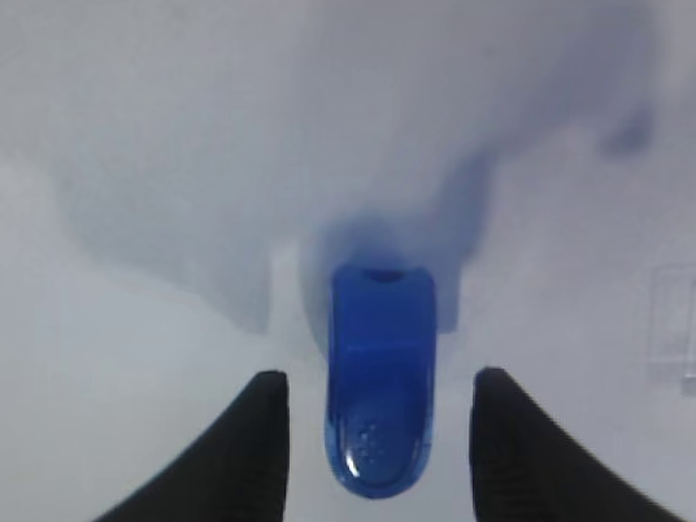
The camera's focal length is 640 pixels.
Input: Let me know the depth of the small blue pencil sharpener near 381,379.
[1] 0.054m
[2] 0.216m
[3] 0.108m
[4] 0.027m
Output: 3
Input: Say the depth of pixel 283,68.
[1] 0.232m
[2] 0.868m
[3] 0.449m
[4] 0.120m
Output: 4
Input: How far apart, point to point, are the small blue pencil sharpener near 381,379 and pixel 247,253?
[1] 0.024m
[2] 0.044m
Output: 2
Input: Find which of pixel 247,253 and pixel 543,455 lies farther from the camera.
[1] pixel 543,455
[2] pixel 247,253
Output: 2
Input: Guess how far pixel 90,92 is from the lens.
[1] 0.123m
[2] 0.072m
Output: 1
